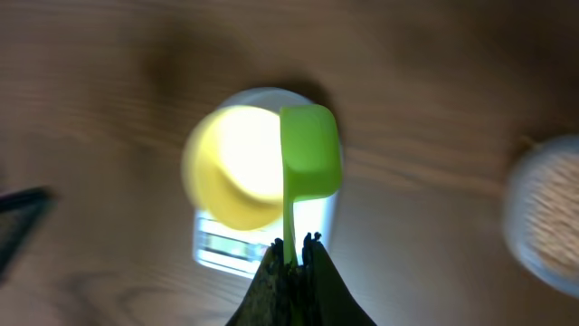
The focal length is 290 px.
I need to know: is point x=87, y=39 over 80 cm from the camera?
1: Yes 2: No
2

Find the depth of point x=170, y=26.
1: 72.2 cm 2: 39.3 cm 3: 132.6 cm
2

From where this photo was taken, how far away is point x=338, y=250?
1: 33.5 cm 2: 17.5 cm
1

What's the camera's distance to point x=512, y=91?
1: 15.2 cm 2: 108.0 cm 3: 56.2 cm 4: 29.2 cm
4

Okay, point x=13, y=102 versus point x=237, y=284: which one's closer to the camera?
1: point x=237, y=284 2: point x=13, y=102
1

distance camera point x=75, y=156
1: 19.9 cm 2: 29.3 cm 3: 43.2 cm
3

